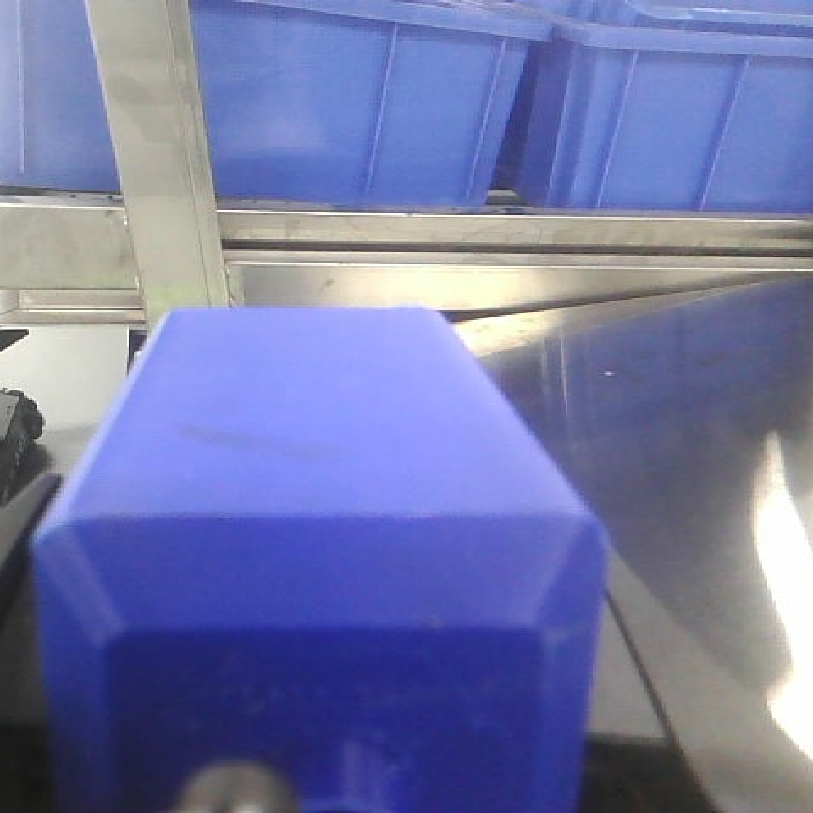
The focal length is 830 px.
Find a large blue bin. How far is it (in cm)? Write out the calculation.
Pixel: (649, 117)
Edge pixels: (685, 209), (696, 33)
Apparent span = √((696 − 685)² + (209 − 33)²) = 176 px
Physical span ≈ 14.5 cm
Depth = focal length × physical span / apparent span = 830 × 14.5 / 176 = 68.4 cm
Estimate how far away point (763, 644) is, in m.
0.372
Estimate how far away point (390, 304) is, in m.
0.645
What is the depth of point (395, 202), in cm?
74.1
